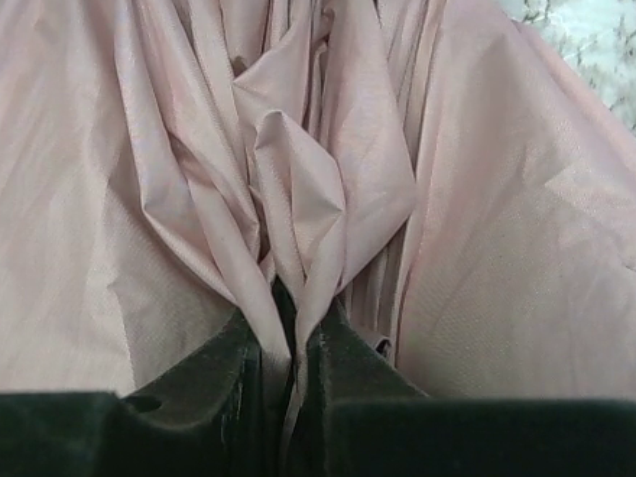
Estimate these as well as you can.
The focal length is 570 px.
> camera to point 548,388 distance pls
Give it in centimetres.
9.8 centimetres
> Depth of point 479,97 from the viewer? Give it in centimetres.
12.5 centimetres
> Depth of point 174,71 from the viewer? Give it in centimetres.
11.5 centimetres
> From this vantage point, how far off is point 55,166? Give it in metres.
0.119 metres
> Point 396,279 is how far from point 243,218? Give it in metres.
0.037 metres
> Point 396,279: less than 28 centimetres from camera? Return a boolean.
true
